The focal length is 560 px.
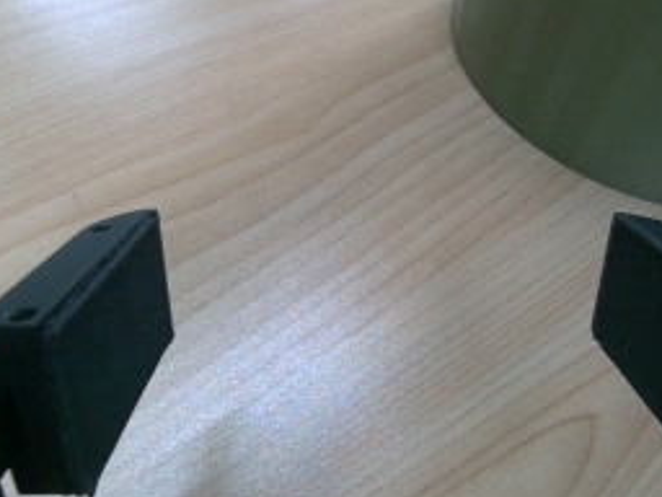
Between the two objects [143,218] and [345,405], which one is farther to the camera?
[345,405]

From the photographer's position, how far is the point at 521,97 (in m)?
0.186

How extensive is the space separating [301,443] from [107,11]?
178 millimetres

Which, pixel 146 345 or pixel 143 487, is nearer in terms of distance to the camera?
pixel 146 345

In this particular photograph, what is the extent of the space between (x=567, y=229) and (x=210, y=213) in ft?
0.362

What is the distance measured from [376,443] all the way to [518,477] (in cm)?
3.5

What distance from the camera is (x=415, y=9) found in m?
0.232

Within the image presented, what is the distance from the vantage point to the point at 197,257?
0.160m

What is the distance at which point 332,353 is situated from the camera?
14.7 centimetres

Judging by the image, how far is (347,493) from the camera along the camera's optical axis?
5.05 inches

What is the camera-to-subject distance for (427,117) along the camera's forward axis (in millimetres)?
197

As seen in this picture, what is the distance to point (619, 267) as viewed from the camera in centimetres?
9.7

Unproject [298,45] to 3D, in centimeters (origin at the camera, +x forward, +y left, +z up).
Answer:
(21.4, 1.2, 7.7)

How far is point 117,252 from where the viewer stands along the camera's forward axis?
0.088 metres

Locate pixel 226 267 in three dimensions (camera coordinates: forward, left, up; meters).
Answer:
(0.159, 0.029, -0.005)

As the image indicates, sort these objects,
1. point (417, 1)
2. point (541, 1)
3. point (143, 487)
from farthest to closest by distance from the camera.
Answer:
point (417, 1) > point (541, 1) > point (143, 487)

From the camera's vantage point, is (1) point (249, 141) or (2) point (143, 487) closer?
(2) point (143, 487)

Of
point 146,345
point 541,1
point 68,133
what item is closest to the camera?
point 146,345

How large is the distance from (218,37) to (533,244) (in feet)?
0.451

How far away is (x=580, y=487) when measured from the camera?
13.1cm

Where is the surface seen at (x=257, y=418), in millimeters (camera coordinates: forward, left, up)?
(137, 18, -41)

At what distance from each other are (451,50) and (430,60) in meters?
0.011

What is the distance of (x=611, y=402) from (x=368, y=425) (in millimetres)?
65
